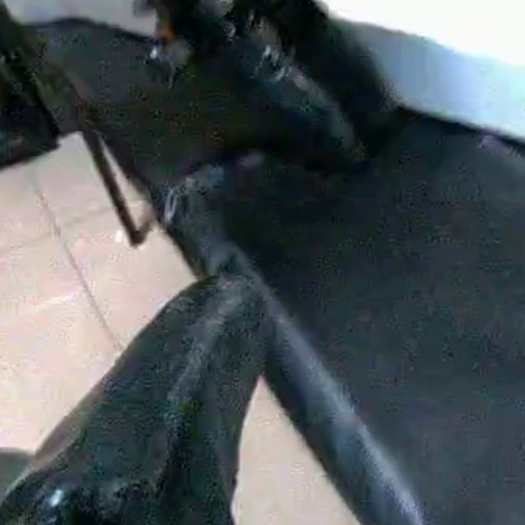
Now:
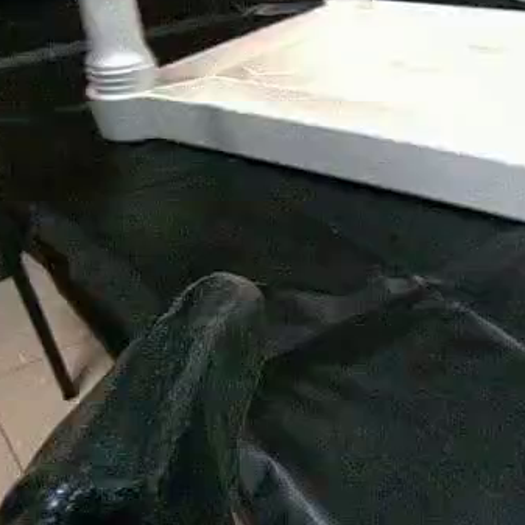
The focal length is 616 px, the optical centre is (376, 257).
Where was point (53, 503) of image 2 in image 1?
on the gripper
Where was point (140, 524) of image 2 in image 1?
on the gripper
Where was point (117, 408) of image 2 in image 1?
on the gripper
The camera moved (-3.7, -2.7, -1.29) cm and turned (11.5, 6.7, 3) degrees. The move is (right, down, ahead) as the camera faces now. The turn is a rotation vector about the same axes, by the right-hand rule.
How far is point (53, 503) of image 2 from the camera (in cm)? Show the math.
Same point in image 1: it moves with the camera, so can't triangulate
Depth: about 5.7 cm
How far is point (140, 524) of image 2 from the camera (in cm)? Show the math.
Same point in image 1: it moves with the camera, so can't triangulate
Depth: about 6.0 cm
